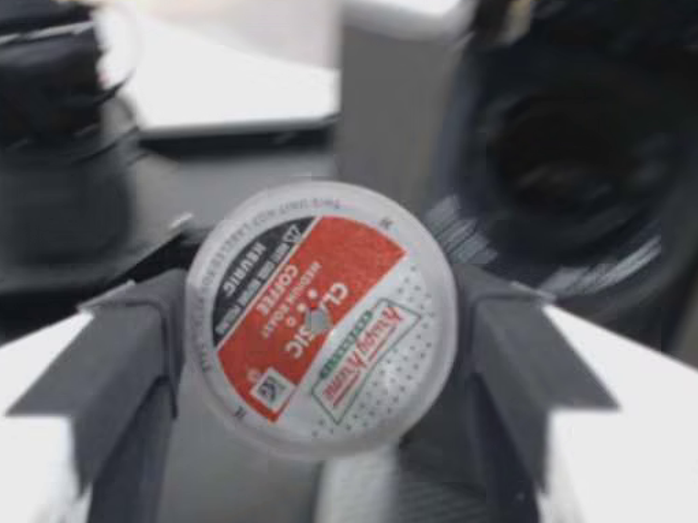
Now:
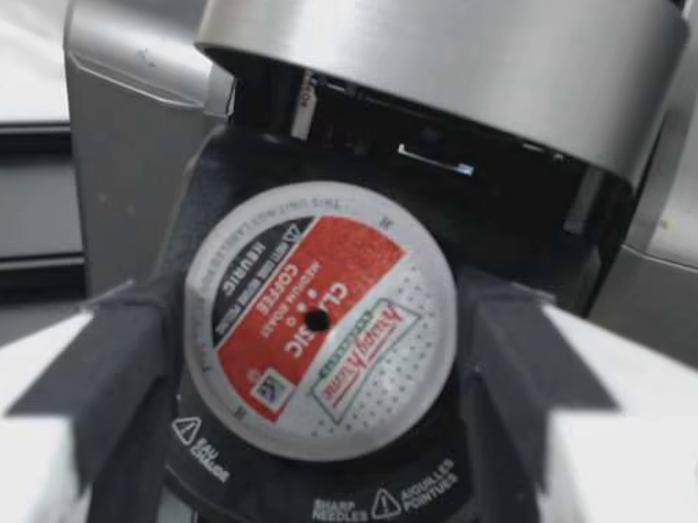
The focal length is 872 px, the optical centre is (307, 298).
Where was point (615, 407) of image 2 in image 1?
on the gripper
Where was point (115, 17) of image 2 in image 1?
out of view
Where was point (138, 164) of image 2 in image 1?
[387, 96]
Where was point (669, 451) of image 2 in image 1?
on the gripper
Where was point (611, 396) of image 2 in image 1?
on the gripper
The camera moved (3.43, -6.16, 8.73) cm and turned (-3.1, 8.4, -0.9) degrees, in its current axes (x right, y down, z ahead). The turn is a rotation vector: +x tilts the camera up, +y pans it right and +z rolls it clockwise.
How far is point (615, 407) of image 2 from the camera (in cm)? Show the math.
Same point in image 1: it moves with the camera, so can't triangulate
Estimated depth ≈ 7.3 cm
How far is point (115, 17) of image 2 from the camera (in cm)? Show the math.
Same point in image 1: out of view, so can't triangulate
Estimated depth ≈ 25.0 cm
